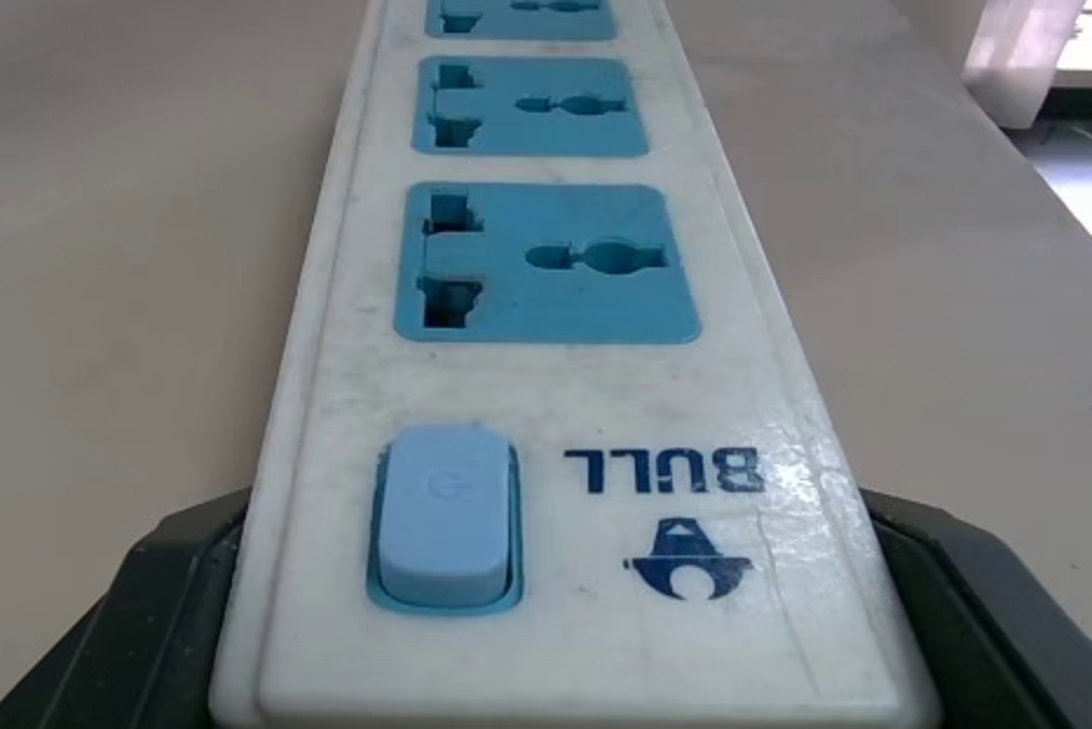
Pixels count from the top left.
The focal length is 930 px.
[request] Across, is the blue switch at (444, 528) bigger than 1 inch?
[reply] No.
